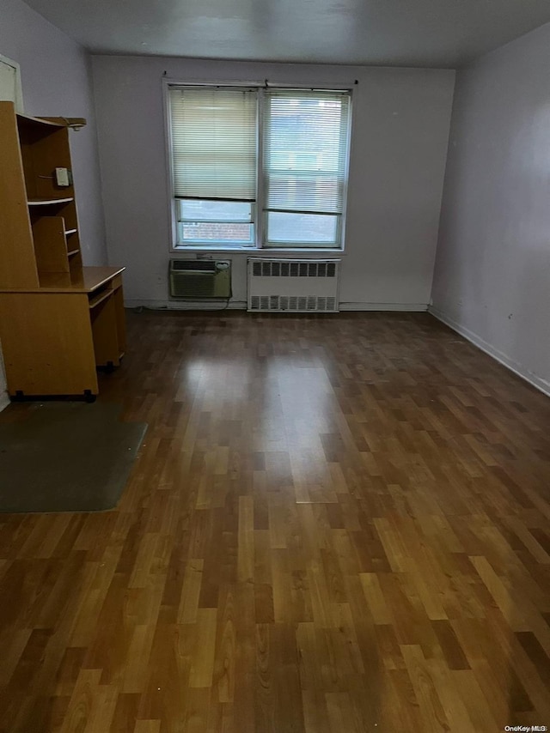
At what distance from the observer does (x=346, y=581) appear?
2.10 m

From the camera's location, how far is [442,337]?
5.45 metres

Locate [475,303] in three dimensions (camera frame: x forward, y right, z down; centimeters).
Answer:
(527, 206, -65)

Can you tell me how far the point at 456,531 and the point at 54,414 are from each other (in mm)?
2621

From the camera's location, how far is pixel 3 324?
3453mm

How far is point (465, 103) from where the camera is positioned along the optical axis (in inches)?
216

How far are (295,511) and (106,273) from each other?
2546 millimetres

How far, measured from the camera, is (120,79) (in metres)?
5.55

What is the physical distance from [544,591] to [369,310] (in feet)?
15.6

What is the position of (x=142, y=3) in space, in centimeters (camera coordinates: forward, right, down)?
(366, -95, -260)

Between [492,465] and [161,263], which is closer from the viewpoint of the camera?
[492,465]

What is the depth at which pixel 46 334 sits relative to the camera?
3.50 meters

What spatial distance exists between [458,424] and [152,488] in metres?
2.07

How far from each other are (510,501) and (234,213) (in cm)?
464

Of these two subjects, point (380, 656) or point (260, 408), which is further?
point (260, 408)

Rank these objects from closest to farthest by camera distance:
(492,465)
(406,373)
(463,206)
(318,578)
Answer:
1. (318,578)
2. (492,465)
3. (406,373)
4. (463,206)

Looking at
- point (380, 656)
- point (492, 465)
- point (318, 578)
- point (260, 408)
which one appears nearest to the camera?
point (380, 656)

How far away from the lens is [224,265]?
6.12m

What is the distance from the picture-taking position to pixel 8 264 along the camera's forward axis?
334cm

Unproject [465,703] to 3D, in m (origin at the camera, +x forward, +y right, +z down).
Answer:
(1.61, 0.60, 1.05)

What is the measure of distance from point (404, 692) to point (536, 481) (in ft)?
5.29

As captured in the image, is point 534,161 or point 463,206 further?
point 463,206

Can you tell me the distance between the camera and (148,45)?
16.3 feet
